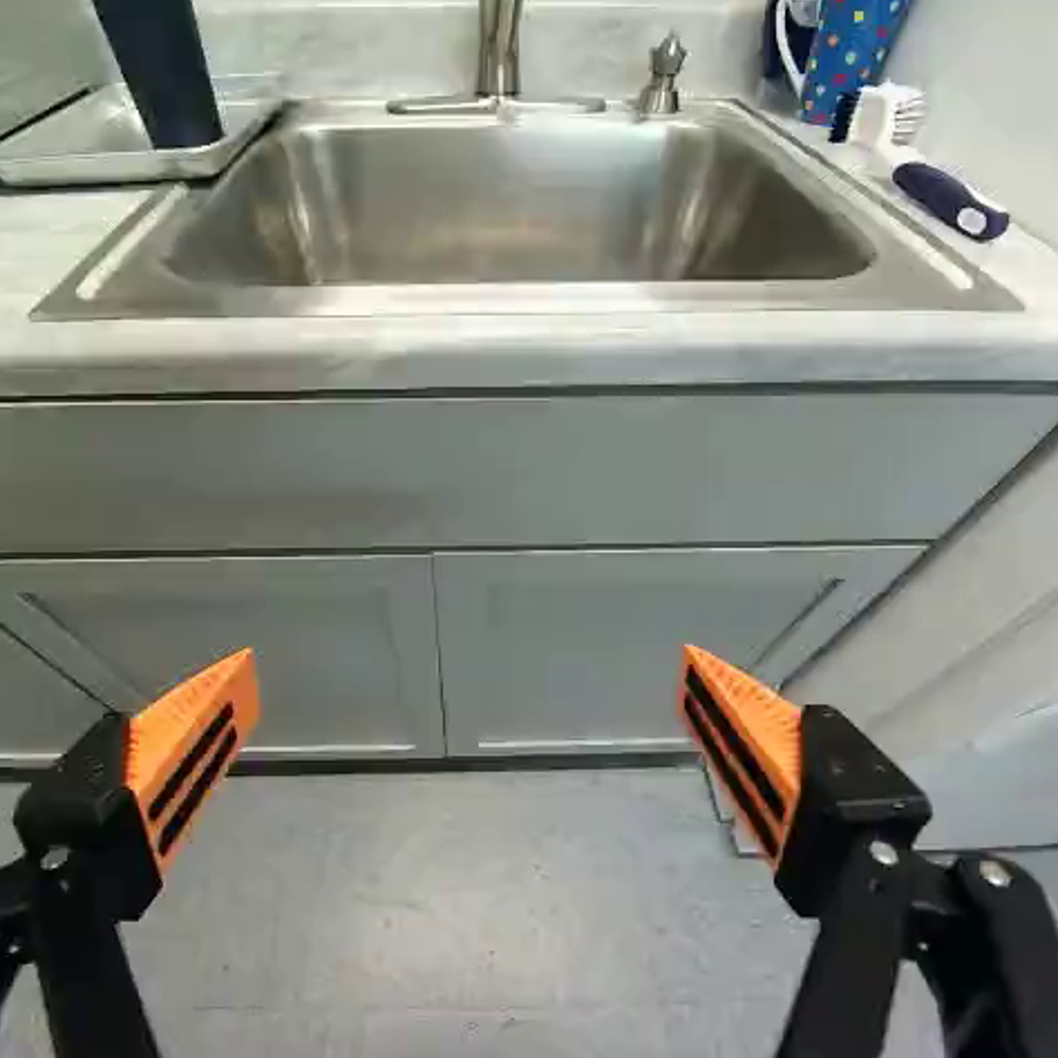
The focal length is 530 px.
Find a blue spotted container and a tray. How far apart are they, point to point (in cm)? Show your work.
Blue spotted container: at (862, 16), depth ~ 51.0 cm
Tray: at (112, 135), depth ~ 60.8 cm
Offset in the image plane ~ 80.7 cm
Depth offset = 60.8 - 51.0 = 9.8 cm
Distance = sqrt(offset in the image plane**2 + depth offset**2) = sqrt(80.7**2 + 9.8**2) = 81.3 cm
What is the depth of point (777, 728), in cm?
13.5
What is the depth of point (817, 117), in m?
0.593
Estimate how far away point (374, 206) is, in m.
0.667
